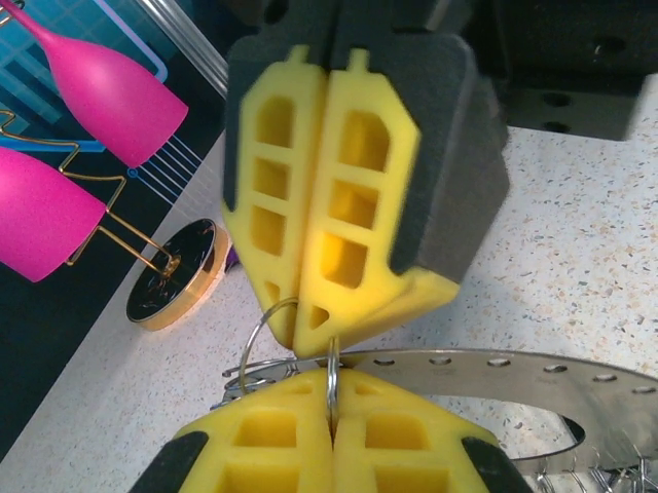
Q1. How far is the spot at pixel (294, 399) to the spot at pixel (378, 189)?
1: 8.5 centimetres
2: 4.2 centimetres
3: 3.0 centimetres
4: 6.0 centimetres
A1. 2

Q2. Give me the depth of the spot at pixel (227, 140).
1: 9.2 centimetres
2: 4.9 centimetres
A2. 1

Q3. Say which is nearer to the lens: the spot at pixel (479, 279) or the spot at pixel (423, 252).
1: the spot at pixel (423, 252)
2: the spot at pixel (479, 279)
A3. 1

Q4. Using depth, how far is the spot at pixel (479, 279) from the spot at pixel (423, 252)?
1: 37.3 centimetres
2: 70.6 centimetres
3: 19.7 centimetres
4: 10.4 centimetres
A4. 3

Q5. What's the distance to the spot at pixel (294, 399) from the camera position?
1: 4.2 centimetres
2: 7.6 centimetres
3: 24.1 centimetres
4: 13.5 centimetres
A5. 2

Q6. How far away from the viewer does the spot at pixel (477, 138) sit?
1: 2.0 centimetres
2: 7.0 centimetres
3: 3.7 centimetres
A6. 2

